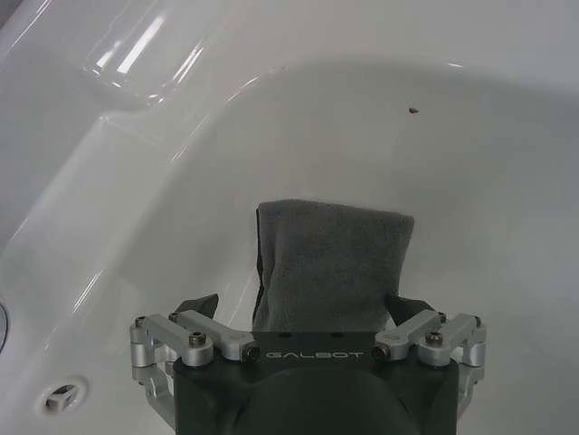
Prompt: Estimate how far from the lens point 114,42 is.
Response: 25.3 centimetres

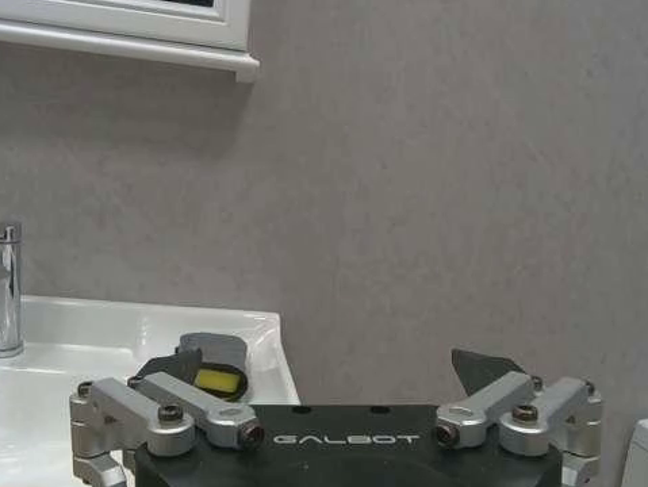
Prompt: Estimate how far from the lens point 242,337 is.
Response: 84.4 centimetres

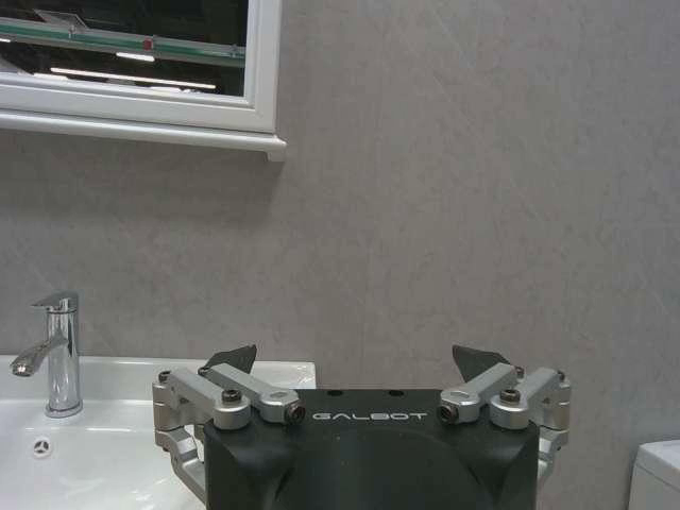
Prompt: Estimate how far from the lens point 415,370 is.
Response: 81.3 centimetres

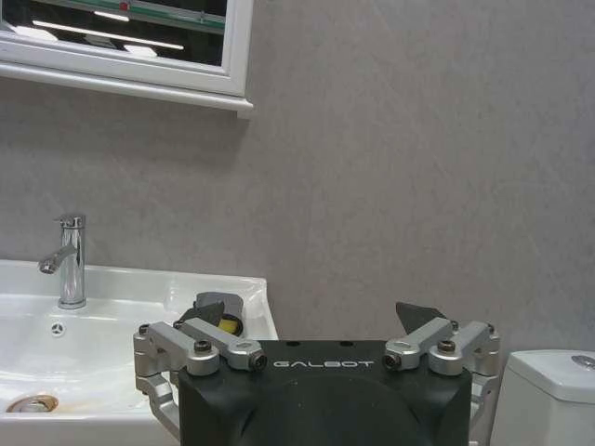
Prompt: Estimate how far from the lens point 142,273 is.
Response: 82.0 centimetres

